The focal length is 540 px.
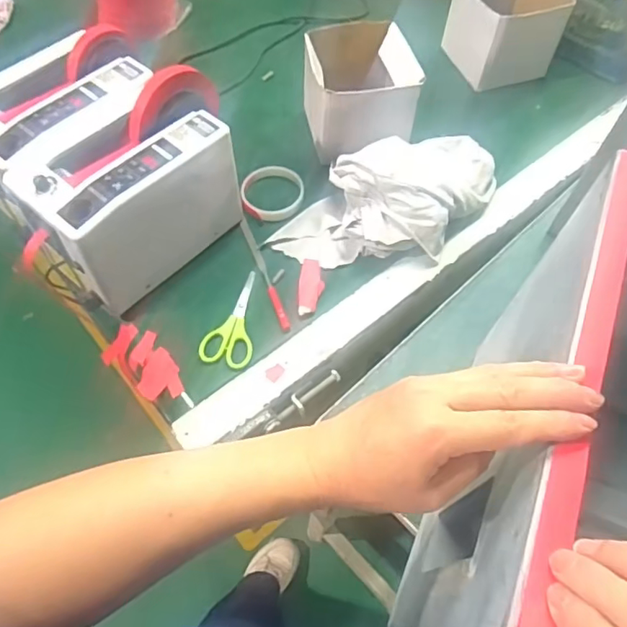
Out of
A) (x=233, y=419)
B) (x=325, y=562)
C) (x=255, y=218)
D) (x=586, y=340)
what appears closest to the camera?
(x=586, y=340)

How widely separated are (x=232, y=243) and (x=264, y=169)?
119mm

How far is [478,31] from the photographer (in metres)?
0.786

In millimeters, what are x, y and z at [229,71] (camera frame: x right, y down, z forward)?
(-130, -375, 843)

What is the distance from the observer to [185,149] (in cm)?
57.7

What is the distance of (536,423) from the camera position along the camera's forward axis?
0.808 ft

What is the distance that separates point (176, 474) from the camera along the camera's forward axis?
0.259 m

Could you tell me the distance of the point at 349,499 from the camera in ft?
0.855

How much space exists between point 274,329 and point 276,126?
330 mm

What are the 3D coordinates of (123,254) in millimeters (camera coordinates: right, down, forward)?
(-203, -63, 581)

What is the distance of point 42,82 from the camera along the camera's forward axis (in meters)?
0.645

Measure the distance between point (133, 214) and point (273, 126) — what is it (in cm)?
30.1

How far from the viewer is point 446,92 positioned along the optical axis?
82.8 centimetres

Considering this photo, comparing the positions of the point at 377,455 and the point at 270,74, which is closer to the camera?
the point at 377,455

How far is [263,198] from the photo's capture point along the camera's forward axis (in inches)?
28.89

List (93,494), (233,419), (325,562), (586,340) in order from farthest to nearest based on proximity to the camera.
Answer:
(325,562) → (233,419) → (586,340) → (93,494)

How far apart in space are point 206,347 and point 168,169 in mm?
195

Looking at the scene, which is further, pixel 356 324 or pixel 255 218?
pixel 255 218

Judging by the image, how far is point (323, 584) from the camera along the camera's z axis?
3.782 ft

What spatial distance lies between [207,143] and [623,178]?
406 mm

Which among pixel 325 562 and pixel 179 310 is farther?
pixel 325 562

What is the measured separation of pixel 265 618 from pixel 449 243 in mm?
821

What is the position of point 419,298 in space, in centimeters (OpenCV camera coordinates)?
(12.7, -1.9, 65.1)
